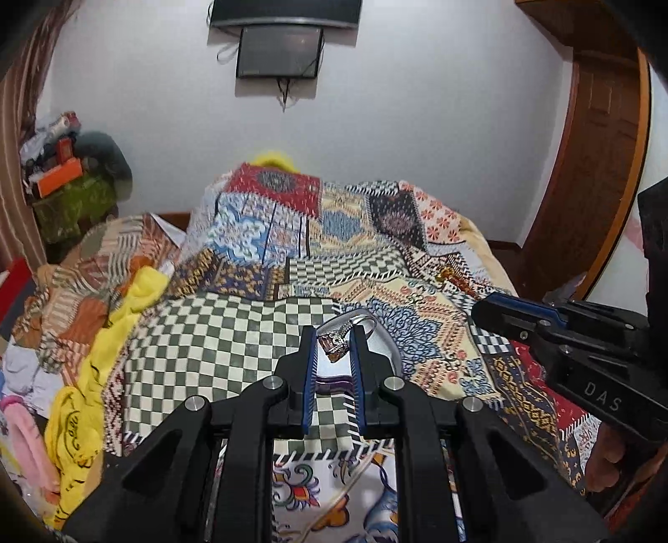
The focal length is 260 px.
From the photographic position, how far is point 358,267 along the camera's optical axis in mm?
415

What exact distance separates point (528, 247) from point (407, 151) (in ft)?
4.59

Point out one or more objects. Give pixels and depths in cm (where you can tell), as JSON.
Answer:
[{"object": "silver ring", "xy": [338, 344]}, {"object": "heart-shaped box", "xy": [385, 346], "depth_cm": 26.0}]

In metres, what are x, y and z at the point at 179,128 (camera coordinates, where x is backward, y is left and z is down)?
(-1.058, 0.849, -0.769)

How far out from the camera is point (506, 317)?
0.12 metres

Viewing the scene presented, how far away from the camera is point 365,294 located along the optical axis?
35.1 centimetres

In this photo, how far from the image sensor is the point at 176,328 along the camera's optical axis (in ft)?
0.80

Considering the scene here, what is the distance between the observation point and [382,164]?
55.17 inches

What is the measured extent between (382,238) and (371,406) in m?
0.52

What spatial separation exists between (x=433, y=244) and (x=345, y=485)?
0.61m

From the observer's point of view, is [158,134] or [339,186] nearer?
[339,186]

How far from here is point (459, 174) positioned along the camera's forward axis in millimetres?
1493

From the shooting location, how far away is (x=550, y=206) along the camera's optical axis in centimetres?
145.5

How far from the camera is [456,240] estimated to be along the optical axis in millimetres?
663

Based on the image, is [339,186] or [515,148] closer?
[339,186]

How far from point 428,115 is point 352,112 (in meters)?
0.46

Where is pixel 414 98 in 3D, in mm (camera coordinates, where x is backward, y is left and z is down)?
(-1161, -451, -961)

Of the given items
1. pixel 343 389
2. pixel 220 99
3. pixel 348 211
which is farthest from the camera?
pixel 220 99
